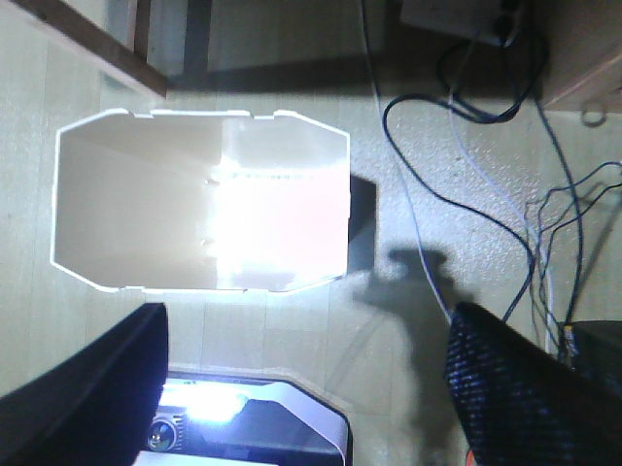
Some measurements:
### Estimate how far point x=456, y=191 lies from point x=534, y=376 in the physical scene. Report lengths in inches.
33.2 in

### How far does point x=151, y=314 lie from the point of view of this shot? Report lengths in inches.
4.7 in

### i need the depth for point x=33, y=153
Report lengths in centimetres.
100.5 cm

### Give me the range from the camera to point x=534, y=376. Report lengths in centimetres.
9.1 cm

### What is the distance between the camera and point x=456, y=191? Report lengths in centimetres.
89.9 cm

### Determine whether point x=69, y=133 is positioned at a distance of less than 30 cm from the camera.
no

